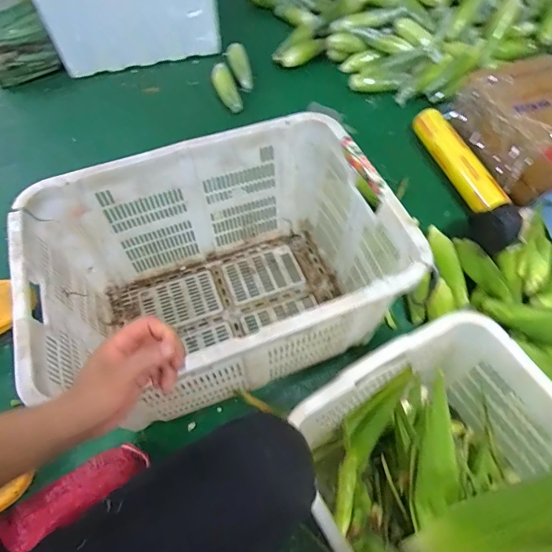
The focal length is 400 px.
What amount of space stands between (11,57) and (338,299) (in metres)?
1.63

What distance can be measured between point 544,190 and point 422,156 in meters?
0.35

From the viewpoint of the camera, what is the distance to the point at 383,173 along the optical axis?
1.32 meters

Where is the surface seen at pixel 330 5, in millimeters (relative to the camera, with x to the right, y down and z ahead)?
(201, -1007, 1487)

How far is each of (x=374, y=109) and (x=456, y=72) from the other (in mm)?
300

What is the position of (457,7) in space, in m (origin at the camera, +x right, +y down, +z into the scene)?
(0.649, -0.957, 1.424)

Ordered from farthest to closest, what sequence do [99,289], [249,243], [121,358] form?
[249,243] > [99,289] > [121,358]

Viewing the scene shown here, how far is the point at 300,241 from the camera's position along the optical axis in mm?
1133

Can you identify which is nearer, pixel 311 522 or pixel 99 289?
pixel 311 522

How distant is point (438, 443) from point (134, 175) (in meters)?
0.76

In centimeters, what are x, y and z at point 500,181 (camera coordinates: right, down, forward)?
(62.9, -26.5, 112.3)

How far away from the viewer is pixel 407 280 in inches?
25.86

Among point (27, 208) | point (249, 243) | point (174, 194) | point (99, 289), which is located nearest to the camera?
point (27, 208)

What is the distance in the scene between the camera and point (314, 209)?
1.11 m

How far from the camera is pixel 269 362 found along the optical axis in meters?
0.76

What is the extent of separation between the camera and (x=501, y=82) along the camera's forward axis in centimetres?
120.3

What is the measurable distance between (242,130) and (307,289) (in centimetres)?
42.6

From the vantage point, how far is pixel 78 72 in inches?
61.93

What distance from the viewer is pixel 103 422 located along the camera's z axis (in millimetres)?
398

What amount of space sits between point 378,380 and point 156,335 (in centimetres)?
53.2

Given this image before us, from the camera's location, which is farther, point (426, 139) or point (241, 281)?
point (426, 139)

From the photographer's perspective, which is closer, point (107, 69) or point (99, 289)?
point (99, 289)

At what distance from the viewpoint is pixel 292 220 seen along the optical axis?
112.6 cm
